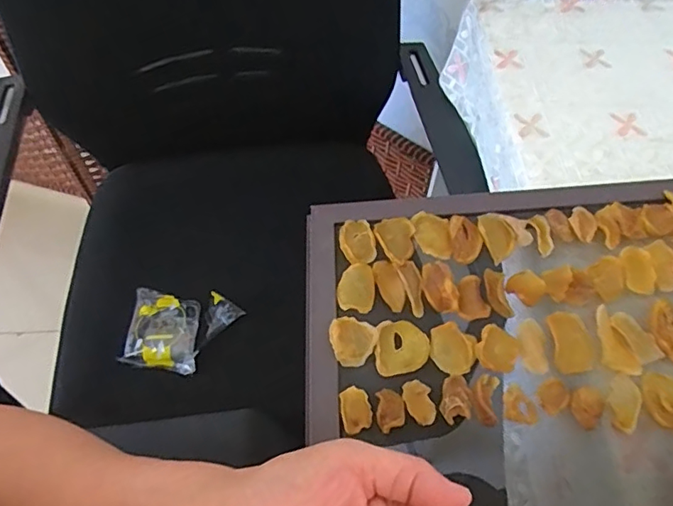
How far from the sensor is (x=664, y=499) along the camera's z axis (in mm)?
298

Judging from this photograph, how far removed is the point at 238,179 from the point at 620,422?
2.293 ft

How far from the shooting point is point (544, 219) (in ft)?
1.226

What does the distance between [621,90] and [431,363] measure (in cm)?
32.2

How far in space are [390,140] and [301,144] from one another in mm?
232

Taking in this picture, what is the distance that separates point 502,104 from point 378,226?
0.184 m

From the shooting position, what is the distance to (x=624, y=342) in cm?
33.2

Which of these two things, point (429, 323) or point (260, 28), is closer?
point (429, 323)

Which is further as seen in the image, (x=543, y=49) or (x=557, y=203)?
(x=543, y=49)

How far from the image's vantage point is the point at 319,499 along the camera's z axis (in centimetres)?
24.2

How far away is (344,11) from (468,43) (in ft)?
0.991

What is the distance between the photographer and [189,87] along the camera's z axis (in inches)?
32.56

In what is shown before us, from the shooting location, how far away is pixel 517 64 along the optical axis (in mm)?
495

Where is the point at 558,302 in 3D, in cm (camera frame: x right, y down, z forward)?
(14.4, 3.2, 35.1)

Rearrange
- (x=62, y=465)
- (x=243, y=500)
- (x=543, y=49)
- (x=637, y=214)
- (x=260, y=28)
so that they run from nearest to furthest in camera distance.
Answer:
(x=243, y=500), (x=62, y=465), (x=637, y=214), (x=543, y=49), (x=260, y=28)

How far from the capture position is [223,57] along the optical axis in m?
0.819

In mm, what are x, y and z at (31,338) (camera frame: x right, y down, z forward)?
(-636, 178, 1125)

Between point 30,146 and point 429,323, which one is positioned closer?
point 429,323

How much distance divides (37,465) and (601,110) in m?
0.484

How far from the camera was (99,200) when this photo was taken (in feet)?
2.684

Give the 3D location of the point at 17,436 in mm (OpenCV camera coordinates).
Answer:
(-177, 102, 300)

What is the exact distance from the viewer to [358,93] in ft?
2.895

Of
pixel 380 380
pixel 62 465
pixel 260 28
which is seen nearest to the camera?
pixel 62 465
